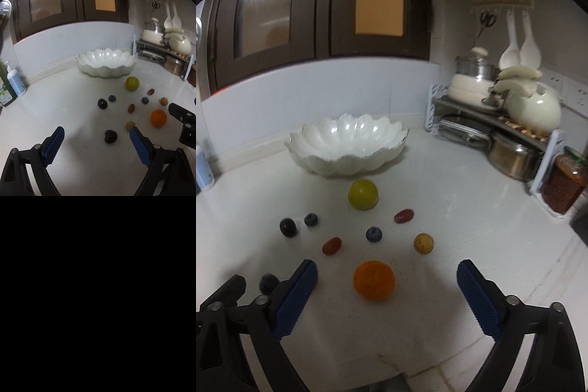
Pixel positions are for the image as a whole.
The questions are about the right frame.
Depth ordering question: the yellow-green plum @ (x=363, y=194) in front of the spot at pixel (x=285, y=86) relative to the camera? Yes.
Can you tell me whether the dark plum @ (x=288, y=227) or the spot at pixel (x=261, y=202) is closer to the camera? The dark plum @ (x=288, y=227).
What's the camera depth reading for the spot at pixel (x=306, y=59)? I need it in centimeters. No need to be exact. Write numbers in words. Forty-one centimetres.
Not the pixel distance, the real one: how far is the yellow-green plum @ (x=363, y=194) from the dark plum @ (x=288, y=227)? I need it in centimeters. No need to be exact. Write numbers in words. Twelve centimetres.
